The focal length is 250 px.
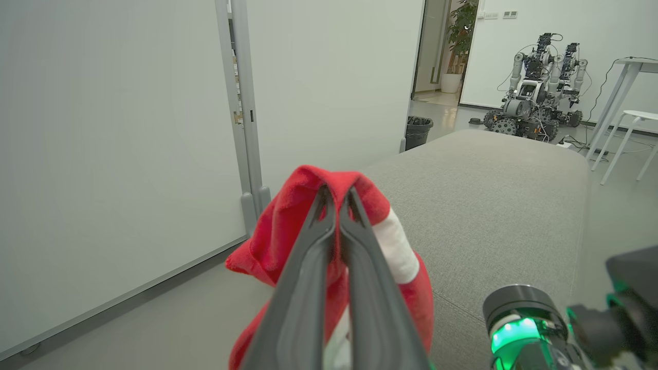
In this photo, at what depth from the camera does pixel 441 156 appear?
802 mm

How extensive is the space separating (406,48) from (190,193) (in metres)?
1.157

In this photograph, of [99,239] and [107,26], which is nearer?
[107,26]

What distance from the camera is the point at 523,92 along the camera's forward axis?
2.346 metres

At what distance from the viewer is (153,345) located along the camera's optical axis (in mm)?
598

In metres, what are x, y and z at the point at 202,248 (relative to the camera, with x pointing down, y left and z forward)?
(0.226, 0.396, 0.773)

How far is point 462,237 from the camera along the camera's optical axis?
44.5 cm

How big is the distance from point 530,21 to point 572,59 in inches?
30.86

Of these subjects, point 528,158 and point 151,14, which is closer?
point 151,14

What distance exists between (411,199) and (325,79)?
0.585 m

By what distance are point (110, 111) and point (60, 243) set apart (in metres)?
0.310

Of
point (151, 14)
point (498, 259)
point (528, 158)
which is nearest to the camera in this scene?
point (498, 259)

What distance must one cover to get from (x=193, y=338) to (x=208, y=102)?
61.1 cm

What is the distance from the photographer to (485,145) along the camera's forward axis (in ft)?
3.068

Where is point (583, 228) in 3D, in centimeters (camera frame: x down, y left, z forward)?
(10.5, -50.3, 48.2)

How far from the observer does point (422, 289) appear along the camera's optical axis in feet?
0.421

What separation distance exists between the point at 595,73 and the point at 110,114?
14.002 ft

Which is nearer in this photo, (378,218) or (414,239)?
(378,218)

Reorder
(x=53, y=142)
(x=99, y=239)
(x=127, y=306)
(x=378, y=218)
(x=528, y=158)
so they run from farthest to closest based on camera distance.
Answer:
(x=528, y=158) → (x=127, y=306) → (x=99, y=239) → (x=53, y=142) → (x=378, y=218)

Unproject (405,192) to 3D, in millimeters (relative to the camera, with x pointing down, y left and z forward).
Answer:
(38, -172, 579)

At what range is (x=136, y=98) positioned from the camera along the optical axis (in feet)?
1.800

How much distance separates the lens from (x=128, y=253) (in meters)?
0.625

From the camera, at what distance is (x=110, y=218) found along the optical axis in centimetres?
57.6
